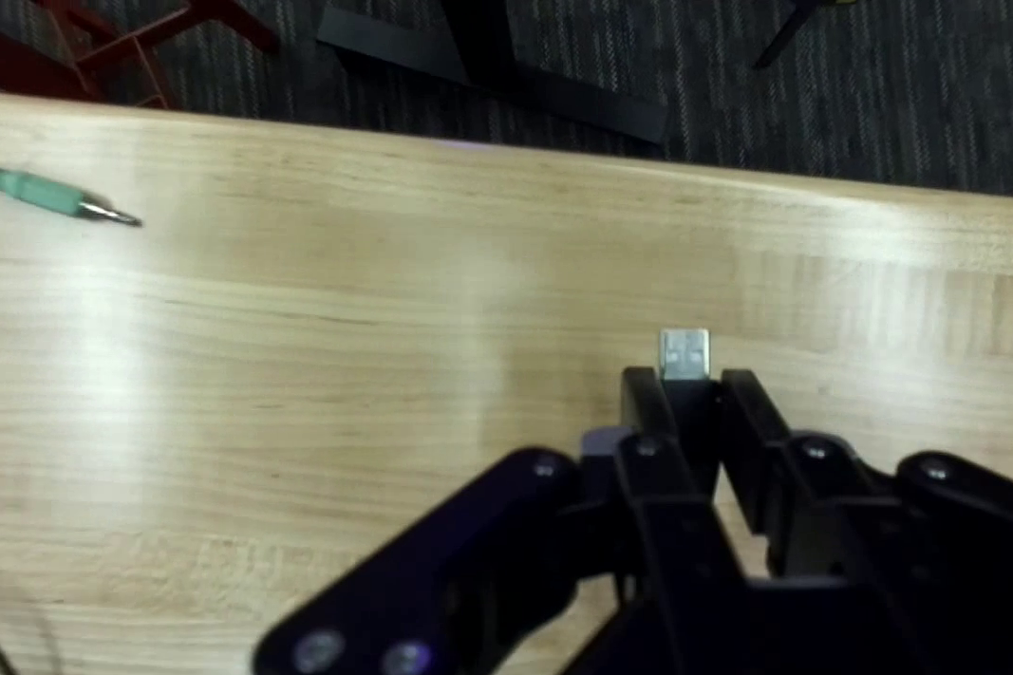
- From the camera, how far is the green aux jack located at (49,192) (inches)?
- 8.2 in
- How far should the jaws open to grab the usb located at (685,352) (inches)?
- 0.5 in
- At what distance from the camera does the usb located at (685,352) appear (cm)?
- 16.9 cm
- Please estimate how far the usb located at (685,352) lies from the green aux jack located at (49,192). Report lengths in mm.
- 193 mm
